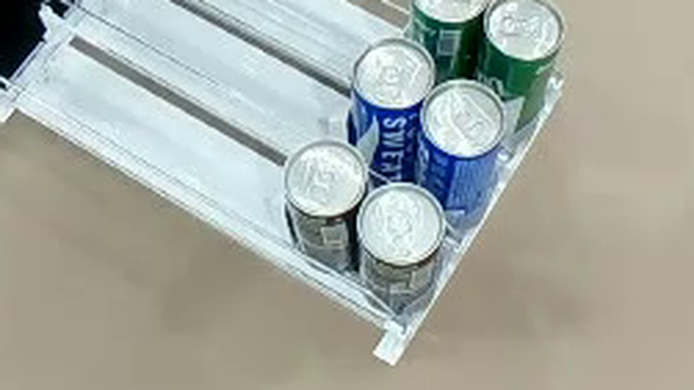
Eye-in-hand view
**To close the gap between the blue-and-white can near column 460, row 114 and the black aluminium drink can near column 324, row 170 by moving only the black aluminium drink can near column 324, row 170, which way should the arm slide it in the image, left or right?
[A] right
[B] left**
A

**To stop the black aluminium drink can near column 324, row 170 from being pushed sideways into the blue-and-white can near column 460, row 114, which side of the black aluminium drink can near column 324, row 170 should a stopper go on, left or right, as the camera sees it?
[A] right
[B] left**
A

